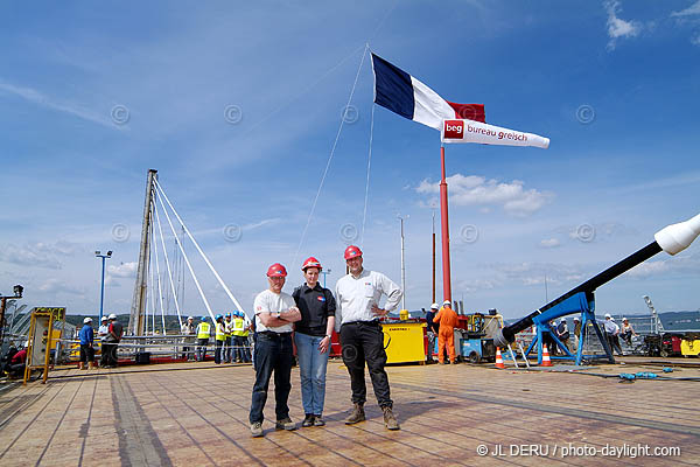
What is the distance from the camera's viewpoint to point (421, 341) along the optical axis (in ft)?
45.1

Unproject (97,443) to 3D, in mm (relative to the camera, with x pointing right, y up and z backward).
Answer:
(-2484, -2059, -4660)

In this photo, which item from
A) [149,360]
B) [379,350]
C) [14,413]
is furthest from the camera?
[149,360]

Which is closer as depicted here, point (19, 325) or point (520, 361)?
point (520, 361)

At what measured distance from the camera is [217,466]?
12.1ft

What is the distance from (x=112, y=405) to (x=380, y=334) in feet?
15.3

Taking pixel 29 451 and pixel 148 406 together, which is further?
pixel 148 406

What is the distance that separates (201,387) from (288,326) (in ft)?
17.1

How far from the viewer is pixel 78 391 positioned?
9.23 metres

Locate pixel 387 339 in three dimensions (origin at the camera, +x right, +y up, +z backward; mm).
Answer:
(1076, -2996, -13445)

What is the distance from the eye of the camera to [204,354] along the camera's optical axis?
777 inches

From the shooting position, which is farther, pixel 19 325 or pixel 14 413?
pixel 19 325

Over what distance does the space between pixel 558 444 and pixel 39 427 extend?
18.5ft

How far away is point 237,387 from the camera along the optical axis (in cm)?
912

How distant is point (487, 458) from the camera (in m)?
3.64

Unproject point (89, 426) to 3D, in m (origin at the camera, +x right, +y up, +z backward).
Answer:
(-3.05, -2.26, -5.55)

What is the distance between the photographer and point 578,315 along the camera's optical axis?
47.2ft

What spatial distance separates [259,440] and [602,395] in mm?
4926

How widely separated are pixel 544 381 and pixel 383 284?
16.4 feet

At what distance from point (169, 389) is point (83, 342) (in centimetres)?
776

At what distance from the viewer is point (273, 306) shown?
16.6 ft

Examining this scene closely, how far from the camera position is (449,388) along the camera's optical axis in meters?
7.87

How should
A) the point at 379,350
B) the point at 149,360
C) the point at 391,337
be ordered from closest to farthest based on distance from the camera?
the point at 379,350, the point at 391,337, the point at 149,360
